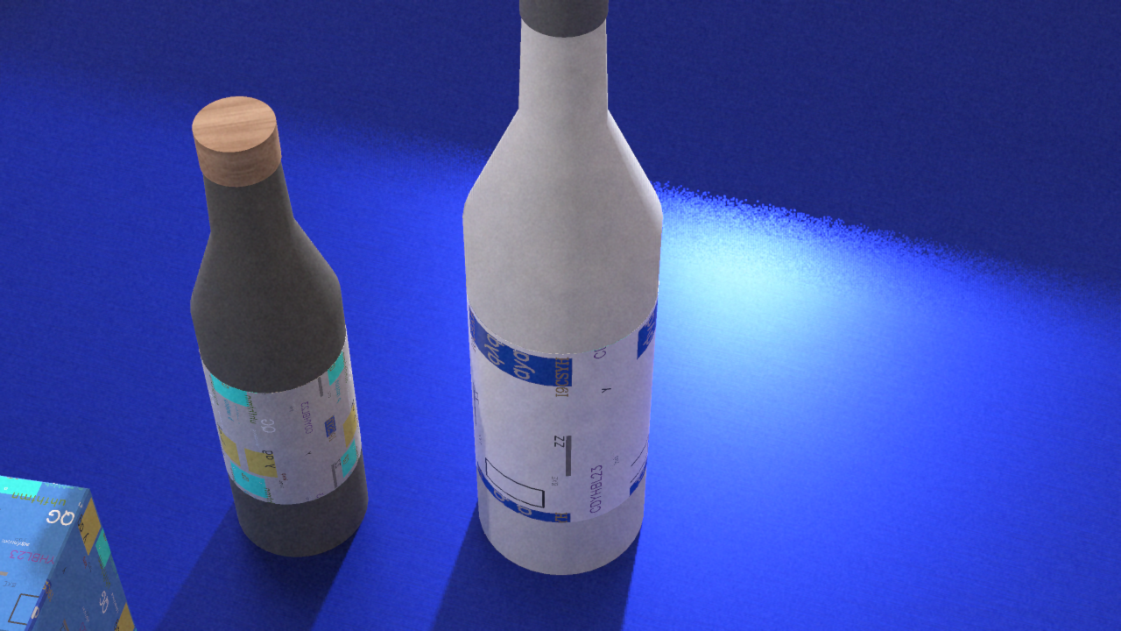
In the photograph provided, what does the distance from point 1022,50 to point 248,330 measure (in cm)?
54.5

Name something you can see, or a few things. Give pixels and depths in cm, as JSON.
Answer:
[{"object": "bottle", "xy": [562, 308], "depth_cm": 64.5}]

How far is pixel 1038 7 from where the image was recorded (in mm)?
1046

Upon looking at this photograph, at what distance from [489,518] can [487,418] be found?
0.07m

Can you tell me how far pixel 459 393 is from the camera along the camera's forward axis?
0.84 m

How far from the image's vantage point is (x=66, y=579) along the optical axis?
603 mm

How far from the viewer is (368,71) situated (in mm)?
1005

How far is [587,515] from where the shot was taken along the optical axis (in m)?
0.74

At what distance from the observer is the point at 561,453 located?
710 millimetres

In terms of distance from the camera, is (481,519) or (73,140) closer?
(481,519)

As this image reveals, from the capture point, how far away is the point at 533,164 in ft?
2.04

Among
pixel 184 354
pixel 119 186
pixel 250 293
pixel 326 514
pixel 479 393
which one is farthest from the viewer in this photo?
pixel 119 186

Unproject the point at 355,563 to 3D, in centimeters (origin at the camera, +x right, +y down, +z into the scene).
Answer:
(-9.2, 11.0, 78.0)

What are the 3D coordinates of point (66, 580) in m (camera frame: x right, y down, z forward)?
(-0.170, 0.091, 0.603)

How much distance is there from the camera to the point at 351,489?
2.526 feet

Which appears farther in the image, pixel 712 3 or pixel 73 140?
pixel 712 3

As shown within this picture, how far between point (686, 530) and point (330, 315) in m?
0.20

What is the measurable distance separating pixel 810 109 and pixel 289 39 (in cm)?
30.6
